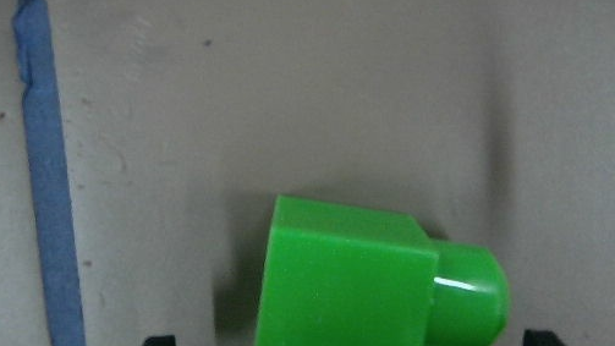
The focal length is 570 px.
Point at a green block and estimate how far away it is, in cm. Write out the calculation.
Pixel: (363, 295)
Edge pixels: (260, 314), (488, 344)
Apparent size = sqrt((488 - 260)^2 + (344 - 314)^2) = 230 px
True size: about 5.5 cm
Distance = focal length * true size / apparent size = 570 * 5.5 / 230 = 13.6 cm
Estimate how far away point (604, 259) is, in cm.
15.7
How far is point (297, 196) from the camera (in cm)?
15.5
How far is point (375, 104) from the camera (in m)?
0.151
